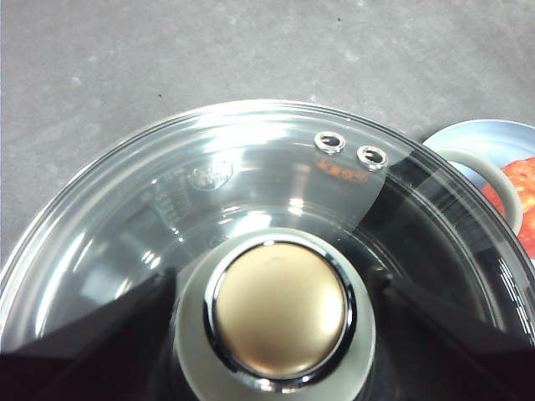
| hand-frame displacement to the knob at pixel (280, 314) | Right 0.1 inches, down 0.1 inches and back 0.7 inches. |
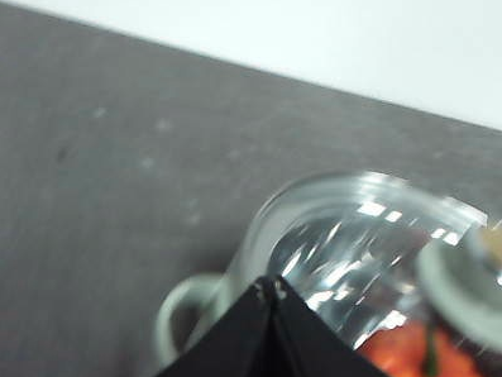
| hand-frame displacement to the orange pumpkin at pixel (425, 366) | Right 3.2 inches, down 5.0 inches and forward 5.4 inches. |
